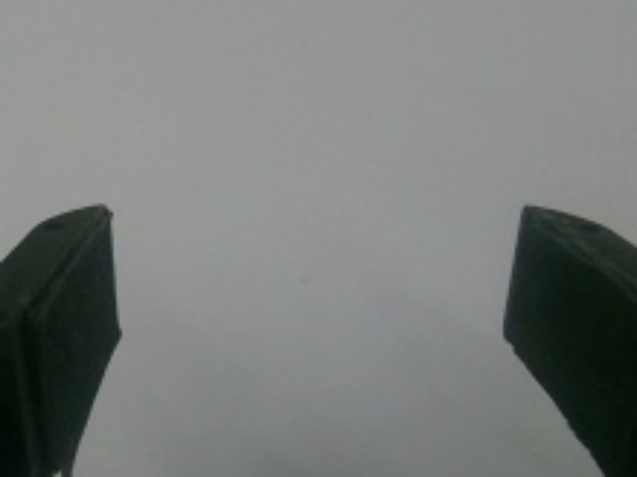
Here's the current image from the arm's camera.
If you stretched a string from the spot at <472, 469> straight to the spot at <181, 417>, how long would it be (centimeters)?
Somewhere around 6.6 cm.
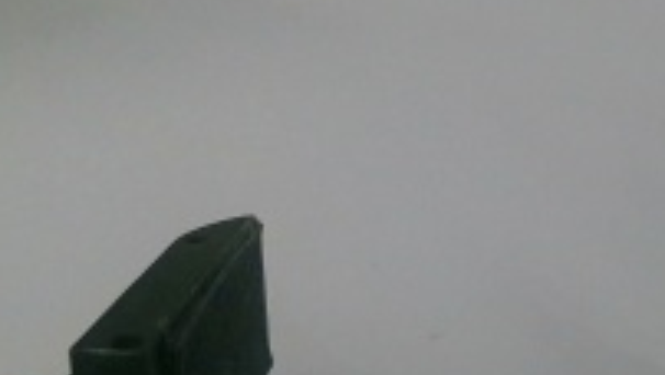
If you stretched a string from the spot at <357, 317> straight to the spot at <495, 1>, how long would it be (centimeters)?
Somewhere around 17.7 cm.
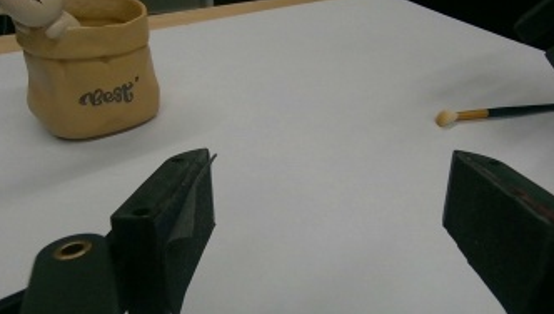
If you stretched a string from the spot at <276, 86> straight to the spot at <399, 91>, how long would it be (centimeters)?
Somewhere around 12.6 cm.
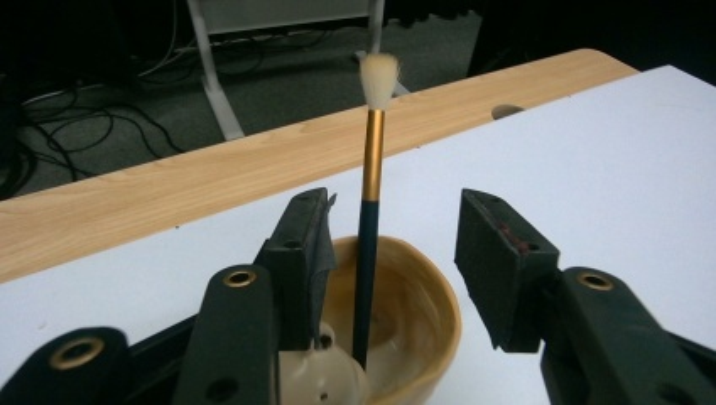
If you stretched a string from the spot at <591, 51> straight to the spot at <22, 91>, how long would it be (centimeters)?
Somewhere around 192.1 cm.
